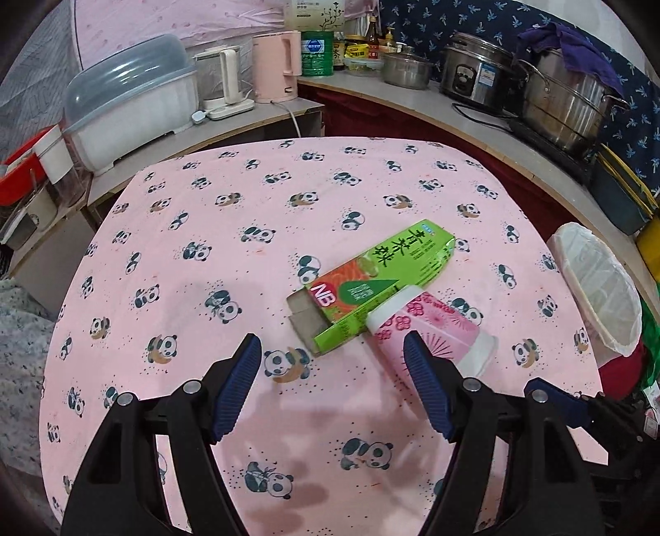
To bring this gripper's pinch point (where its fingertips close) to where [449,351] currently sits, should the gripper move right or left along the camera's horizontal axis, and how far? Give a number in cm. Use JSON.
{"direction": "right", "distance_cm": 7.7}

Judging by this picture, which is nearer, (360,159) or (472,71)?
(360,159)

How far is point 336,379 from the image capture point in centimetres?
17.5

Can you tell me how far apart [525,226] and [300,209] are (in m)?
0.316

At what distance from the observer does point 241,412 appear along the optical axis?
156 millimetres

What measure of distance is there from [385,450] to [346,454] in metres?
0.027

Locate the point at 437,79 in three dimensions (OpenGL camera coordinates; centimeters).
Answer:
(49.3, 86.7, -85.5)

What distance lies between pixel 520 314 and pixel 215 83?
860mm

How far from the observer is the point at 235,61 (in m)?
0.469

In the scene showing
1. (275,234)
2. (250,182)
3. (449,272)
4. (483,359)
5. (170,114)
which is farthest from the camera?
(170,114)

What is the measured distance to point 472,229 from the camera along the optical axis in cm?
28.0

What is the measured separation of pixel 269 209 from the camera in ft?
0.956

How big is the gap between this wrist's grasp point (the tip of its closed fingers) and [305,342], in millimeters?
69

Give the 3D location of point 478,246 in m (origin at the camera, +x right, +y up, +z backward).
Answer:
(0.173, 0.025, -0.262)

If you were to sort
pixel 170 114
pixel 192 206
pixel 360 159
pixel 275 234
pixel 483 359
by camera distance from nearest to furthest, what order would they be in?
pixel 483 359
pixel 275 234
pixel 192 206
pixel 360 159
pixel 170 114

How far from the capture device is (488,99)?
0.566m

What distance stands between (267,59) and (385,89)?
0.369 metres

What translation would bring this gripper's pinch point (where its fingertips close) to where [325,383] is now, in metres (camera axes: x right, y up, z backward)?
(-0.004, -0.050, -0.042)

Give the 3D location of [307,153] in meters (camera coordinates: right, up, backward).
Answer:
(-0.037, 0.184, -0.379)

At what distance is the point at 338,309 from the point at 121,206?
40.7 cm

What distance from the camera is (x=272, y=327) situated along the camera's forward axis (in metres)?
0.199

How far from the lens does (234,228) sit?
271mm

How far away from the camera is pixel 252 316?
0.205m

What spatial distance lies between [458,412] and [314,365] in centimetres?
13.1

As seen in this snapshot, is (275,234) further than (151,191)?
No

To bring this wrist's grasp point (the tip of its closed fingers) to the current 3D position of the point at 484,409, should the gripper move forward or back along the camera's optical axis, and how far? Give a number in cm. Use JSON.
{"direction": "back", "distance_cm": 7.1}
